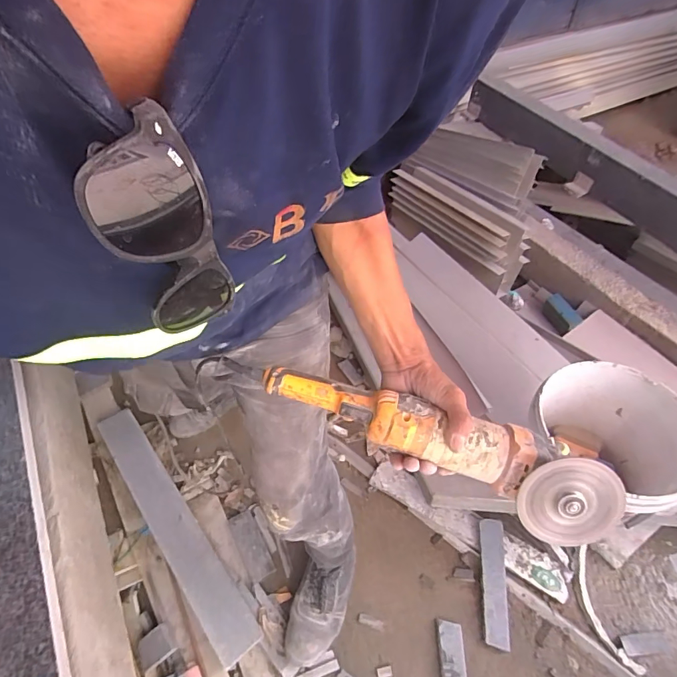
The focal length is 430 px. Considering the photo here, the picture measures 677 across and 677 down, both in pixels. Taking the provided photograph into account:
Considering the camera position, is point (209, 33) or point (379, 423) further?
point (379, 423)

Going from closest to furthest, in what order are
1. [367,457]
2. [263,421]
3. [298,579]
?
[263,421], [298,579], [367,457]

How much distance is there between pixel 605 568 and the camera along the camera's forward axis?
1.13 metres

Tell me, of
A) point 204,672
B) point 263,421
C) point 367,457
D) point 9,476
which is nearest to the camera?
point 9,476

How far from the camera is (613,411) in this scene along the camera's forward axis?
1061 mm

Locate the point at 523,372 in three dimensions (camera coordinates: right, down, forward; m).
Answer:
(0.602, 0.112, 1.406)

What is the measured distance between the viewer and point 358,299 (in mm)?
498

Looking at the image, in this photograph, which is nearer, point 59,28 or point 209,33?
point 59,28

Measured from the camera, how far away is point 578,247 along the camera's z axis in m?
1.72

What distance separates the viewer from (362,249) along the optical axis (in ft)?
1.56

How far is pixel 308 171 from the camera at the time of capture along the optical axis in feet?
0.78

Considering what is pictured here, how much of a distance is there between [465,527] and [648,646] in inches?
18.36

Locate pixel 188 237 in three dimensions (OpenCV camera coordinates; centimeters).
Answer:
(-8.0, -5.4, 22.9)

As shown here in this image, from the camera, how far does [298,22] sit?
0.17 metres

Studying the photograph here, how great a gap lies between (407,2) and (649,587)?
1.43 m

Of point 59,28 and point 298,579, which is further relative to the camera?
point 298,579

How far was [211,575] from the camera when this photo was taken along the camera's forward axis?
3.477 feet

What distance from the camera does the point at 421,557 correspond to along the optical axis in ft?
3.72

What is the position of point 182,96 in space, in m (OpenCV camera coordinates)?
(-0.060, -0.092, 0.165)

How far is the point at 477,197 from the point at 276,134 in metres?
1.67

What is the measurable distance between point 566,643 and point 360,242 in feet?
3.67

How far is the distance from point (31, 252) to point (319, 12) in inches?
6.54

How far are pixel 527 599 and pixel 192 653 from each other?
81.1 cm
